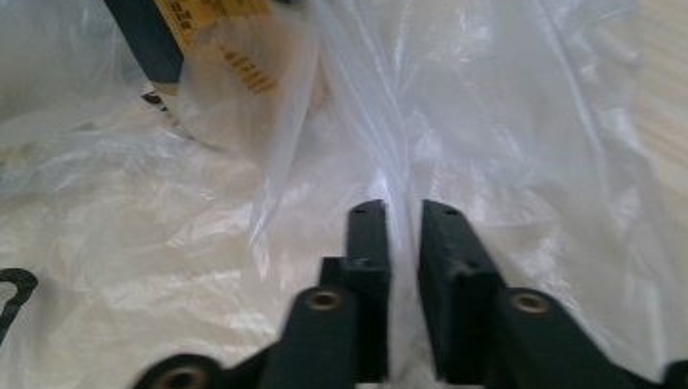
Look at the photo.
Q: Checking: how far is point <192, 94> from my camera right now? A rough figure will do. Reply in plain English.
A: About 12 cm from the camera.
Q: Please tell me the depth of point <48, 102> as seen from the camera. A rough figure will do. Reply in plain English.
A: 17 cm or so.
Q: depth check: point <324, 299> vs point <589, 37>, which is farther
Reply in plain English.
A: Point <589, 37>, by depth.
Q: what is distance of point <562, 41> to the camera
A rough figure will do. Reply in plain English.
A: Depth: 14 cm.
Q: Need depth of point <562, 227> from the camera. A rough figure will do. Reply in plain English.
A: 9 cm.
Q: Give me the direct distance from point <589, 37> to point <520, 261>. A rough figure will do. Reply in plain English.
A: Best guess: 10 cm.
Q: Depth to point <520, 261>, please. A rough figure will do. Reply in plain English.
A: Around 9 cm.
